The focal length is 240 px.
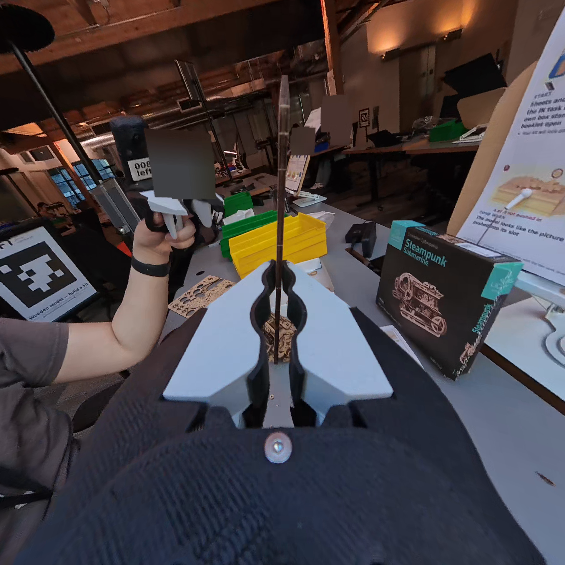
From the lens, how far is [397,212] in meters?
2.740

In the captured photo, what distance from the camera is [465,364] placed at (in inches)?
12.15

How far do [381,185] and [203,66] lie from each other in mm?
3636

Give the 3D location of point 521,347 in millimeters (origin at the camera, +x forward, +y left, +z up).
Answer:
(338, -341, -92)

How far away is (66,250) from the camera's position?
798mm

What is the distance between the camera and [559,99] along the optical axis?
0.240 metres

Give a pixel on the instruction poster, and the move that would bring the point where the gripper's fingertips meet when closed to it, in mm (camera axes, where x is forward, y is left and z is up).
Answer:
[532, 171], offset (111, -280, 111)

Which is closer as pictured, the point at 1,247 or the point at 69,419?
the point at 69,419

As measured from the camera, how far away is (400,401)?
63 mm

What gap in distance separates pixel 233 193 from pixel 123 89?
404.0 cm

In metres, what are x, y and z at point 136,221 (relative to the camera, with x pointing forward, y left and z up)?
(0.804, 0.496, 0.207)

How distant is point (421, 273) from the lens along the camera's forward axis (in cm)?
35.2

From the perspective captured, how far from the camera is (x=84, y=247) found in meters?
1.171

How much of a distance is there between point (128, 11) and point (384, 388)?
5796mm

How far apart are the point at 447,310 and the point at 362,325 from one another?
0.294 meters

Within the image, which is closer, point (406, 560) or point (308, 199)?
point (406, 560)

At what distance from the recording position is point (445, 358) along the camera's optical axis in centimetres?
32.1

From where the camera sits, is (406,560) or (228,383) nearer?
(406,560)
